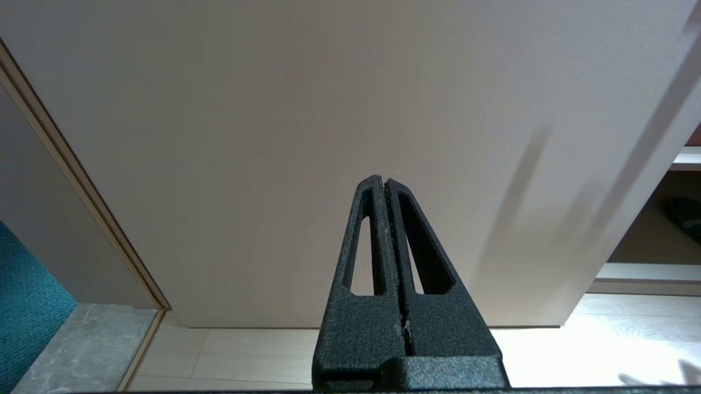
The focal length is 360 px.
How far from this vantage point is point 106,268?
0.808 metres

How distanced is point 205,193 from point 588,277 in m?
0.773

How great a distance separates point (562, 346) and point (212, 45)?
937 mm

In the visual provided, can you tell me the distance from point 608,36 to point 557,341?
689 millimetres

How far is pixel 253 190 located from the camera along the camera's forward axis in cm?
60.2

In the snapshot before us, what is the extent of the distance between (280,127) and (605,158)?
1.649ft

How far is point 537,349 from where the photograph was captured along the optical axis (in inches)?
32.54

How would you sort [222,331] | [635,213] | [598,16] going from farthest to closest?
[222,331] > [635,213] > [598,16]

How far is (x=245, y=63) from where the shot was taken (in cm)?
46.7

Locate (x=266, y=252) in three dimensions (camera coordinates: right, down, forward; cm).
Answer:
(-16.4, 9.6, 70.1)

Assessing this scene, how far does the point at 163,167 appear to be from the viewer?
0.576m

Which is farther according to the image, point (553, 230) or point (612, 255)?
point (612, 255)

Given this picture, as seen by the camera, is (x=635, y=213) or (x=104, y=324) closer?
(x=635, y=213)

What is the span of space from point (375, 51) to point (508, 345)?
73.4 centimetres

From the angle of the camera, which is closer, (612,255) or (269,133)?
(269,133)

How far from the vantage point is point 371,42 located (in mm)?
447

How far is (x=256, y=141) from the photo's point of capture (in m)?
0.542

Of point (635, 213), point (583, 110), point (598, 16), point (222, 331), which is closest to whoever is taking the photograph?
point (598, 16)

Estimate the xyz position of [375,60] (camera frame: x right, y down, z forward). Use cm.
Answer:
(3.3, -18.5, 46.2)

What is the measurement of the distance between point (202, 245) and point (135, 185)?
16.3cm

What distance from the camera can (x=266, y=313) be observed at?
0.839m

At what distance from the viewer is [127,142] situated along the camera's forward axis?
547mm

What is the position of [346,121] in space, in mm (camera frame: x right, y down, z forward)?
(-6, -118, 518)
